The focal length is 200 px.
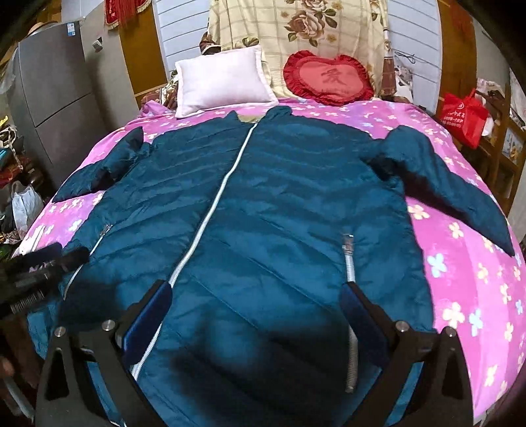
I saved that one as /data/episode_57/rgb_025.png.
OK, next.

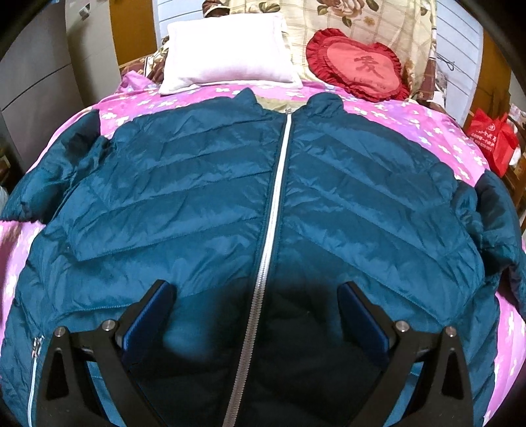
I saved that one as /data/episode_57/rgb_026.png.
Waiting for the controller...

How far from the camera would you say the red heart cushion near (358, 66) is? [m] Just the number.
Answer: 0.501
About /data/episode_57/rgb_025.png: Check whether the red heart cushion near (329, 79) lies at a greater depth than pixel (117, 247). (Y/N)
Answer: Y
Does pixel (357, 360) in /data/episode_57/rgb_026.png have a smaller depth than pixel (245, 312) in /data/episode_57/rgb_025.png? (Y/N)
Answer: Y
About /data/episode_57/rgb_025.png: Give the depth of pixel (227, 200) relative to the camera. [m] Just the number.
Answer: 0.270
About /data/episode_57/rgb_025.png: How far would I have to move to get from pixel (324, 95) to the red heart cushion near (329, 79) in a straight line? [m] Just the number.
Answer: 0.101
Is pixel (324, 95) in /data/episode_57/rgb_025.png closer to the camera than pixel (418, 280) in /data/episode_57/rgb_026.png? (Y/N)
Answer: N
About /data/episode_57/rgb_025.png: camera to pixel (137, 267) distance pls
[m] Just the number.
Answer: 0.198
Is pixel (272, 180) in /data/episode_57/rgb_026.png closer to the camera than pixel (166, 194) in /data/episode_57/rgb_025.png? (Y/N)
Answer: Y
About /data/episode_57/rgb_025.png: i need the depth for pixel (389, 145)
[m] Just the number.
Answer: 0.241
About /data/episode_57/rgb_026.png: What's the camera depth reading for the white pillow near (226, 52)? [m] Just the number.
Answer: 0.422
